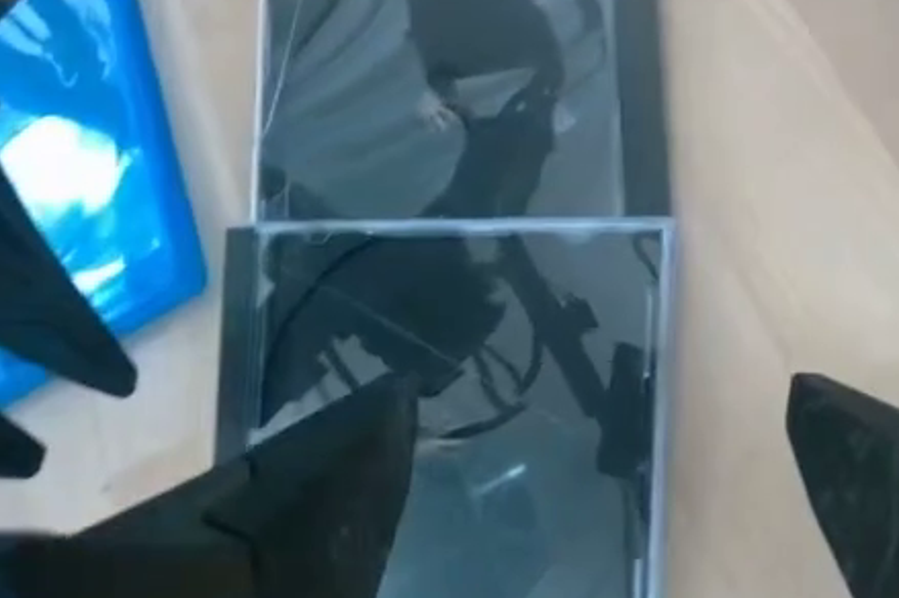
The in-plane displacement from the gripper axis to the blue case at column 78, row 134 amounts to 19 centimeters to the left and 3 centimeters up.
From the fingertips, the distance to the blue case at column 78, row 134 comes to 26 centimeters.
